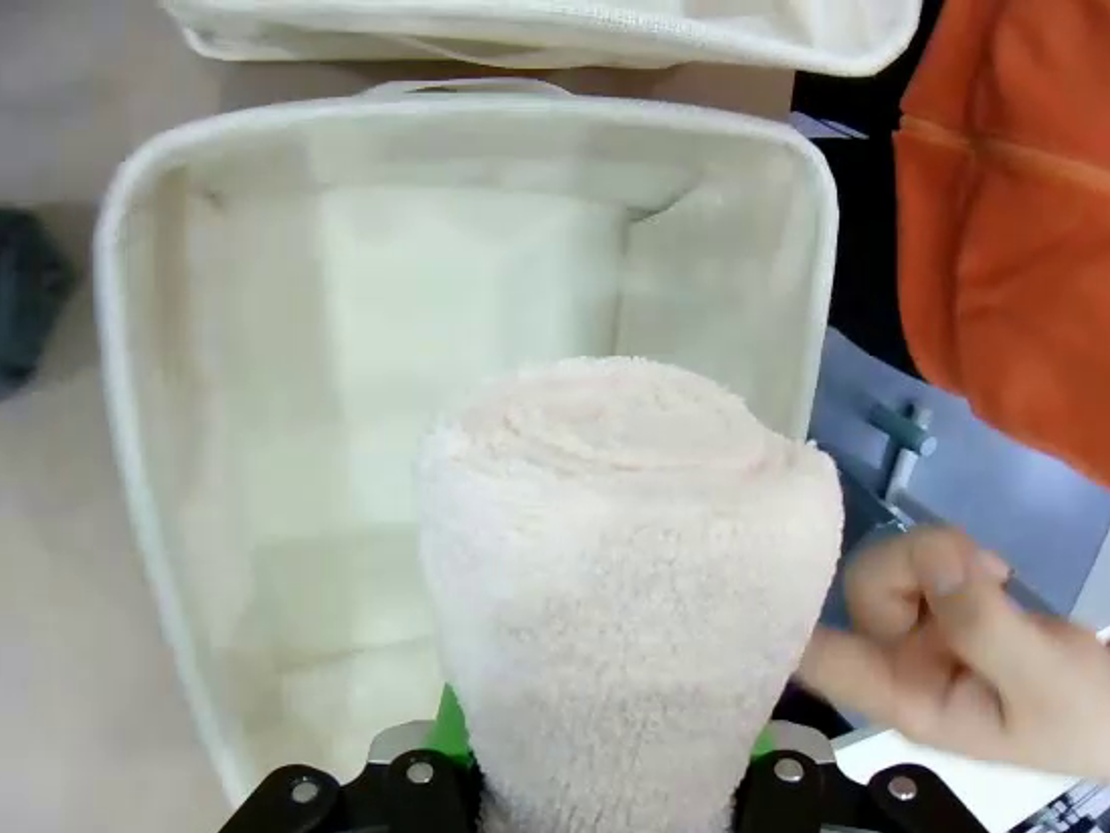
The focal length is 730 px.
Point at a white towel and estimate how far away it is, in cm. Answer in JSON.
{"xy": [631, 546], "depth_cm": 8.5}
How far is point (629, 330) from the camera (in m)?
0.336
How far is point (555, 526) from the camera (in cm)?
8.5
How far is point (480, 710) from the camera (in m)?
0.099
